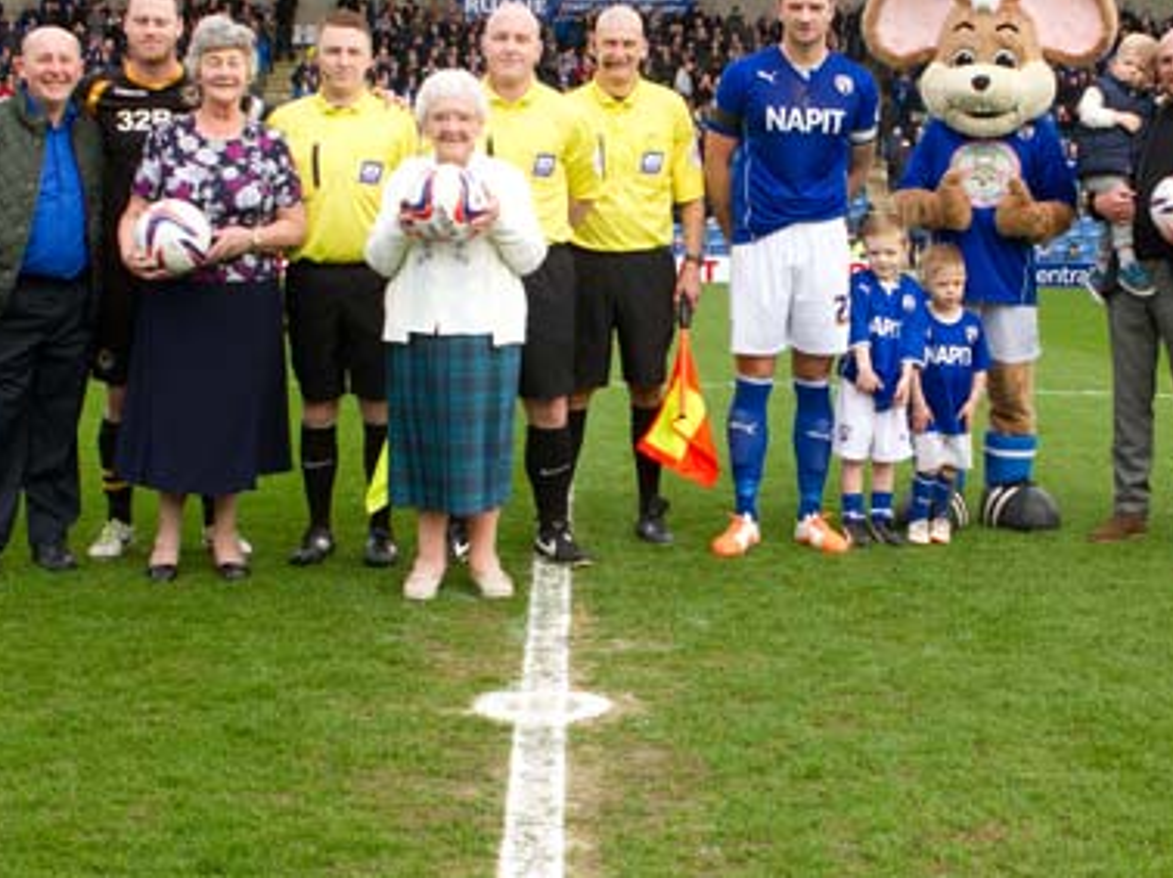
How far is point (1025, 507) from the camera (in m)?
6.879
